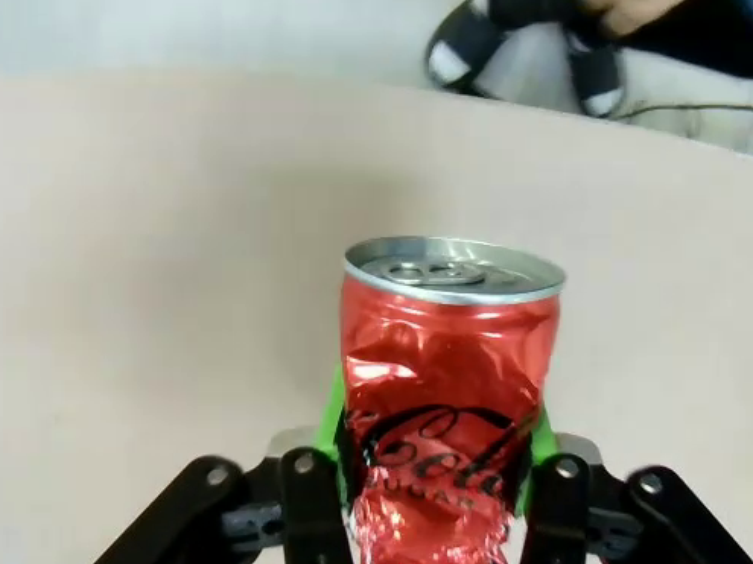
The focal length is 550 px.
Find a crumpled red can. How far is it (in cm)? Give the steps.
Pixel: (441, 418)
Endpoints: (345, 406), (537, 420)
Apparent size = √((537 - 345)² + (420 - 406)²) = 193 px
Real size ≈ 4.4 cm
Depth = focal length · real size / apparent size = 550 · 4.4 / 193 = 12.5 cm
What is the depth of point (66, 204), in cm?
19.0
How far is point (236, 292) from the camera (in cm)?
20.6
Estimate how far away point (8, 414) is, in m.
0.21
